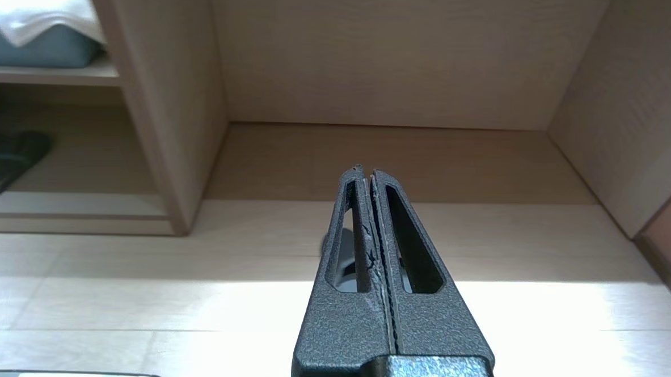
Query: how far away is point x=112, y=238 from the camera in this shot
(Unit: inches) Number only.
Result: 36.1
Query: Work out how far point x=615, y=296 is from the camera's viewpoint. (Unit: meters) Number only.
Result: 0.841
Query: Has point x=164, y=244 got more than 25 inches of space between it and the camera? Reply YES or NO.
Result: YES
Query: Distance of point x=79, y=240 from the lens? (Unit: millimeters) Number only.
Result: 906
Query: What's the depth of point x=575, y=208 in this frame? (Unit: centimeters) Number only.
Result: 105.2
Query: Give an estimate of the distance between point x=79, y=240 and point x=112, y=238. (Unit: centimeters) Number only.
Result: 7.6
